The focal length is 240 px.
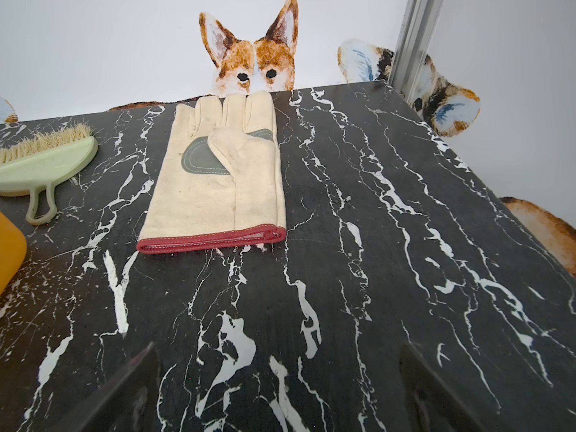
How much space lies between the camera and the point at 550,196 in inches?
9.95

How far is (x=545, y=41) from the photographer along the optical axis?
0.831 ft

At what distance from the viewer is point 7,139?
13.16 inches

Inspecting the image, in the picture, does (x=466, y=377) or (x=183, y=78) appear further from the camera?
(x=183, y=78)

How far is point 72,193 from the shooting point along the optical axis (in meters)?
0.259

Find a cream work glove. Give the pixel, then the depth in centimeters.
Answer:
(220,179), 25.4 centimeters

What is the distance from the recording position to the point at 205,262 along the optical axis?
0.668 feet

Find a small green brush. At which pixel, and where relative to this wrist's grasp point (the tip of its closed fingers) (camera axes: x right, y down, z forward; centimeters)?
(40, 169), offset (-28.8, -10.3, 18.1)

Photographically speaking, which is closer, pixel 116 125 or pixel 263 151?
pixel 263 151

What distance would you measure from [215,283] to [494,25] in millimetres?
422

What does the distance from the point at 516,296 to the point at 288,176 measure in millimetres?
212

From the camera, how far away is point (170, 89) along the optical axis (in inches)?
15.84

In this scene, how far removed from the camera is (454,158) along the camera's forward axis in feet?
0.932

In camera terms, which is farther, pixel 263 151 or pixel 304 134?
pixel 304 134

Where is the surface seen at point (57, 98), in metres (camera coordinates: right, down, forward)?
(-0.374, -0.177, 0.383)

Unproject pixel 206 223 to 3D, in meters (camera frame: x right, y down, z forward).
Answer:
(-0.073, 0.007, 0.215)

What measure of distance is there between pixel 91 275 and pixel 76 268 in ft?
0.060

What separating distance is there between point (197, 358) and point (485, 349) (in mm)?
190

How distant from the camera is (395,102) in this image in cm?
36.9
